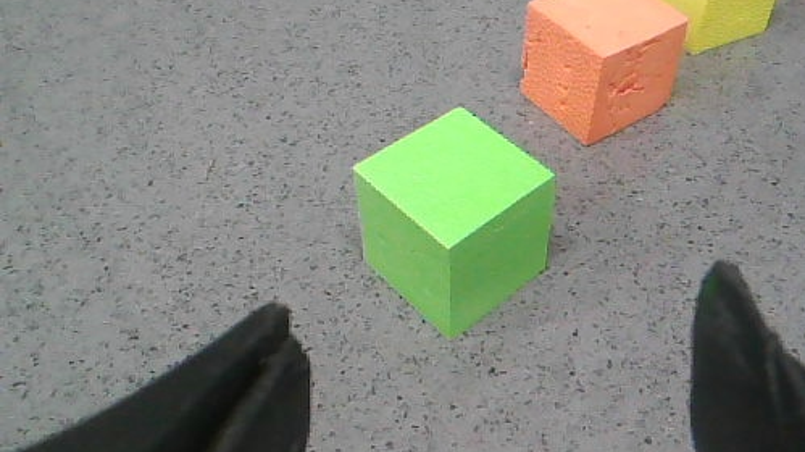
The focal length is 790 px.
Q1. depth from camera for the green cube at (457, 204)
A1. Roughly 31.2 cm from the viewpoint.

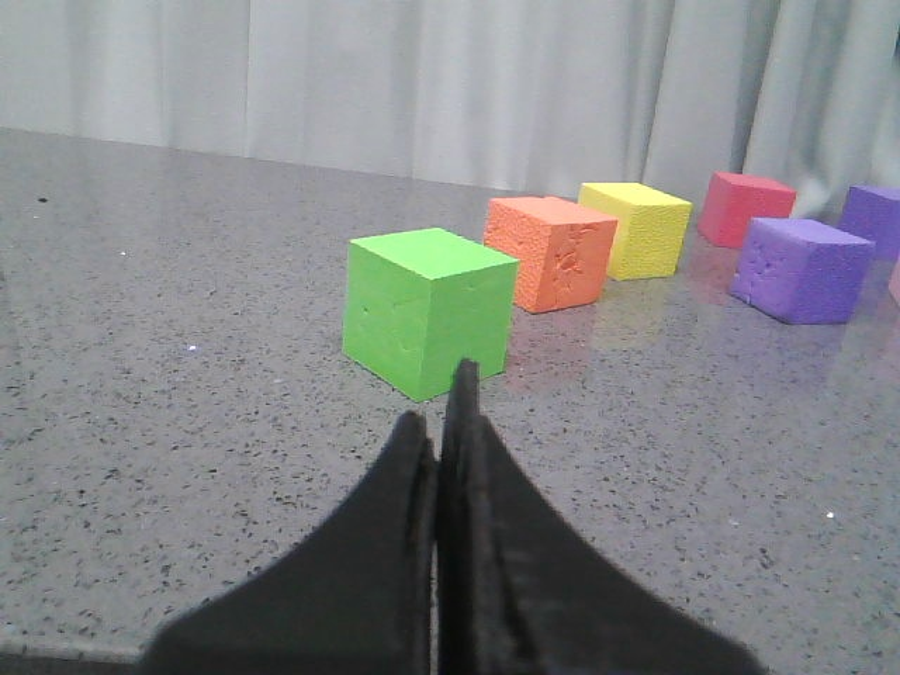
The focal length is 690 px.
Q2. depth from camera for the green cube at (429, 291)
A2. Roughly 30.0 cm from the viewpoint.

